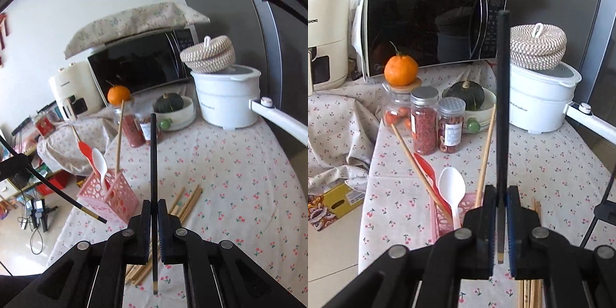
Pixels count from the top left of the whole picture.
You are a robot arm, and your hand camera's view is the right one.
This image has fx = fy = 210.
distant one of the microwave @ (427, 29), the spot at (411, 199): the microwave @ (427, 29)
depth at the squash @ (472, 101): 52.0 cm
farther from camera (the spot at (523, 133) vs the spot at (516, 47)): the spot at (523, 133)
